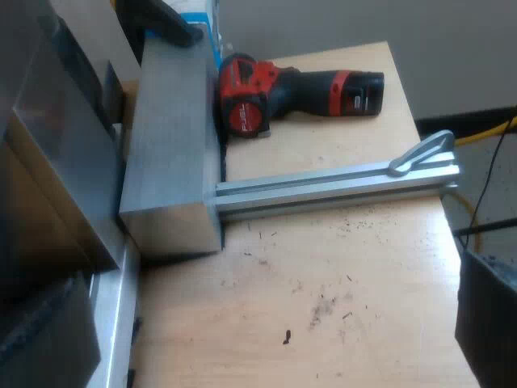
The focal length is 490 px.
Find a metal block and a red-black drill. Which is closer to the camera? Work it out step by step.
Metal block: pixel (173, 173), depth ≈ 45.6 cm
Red-black drill: pixel (259, 92), depth ≈ 54.3 cm
Comparison: 45.6 < 54.3
Closer: metal block
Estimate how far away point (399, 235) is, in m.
0.474
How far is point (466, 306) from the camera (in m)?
0.104
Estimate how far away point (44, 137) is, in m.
0.342
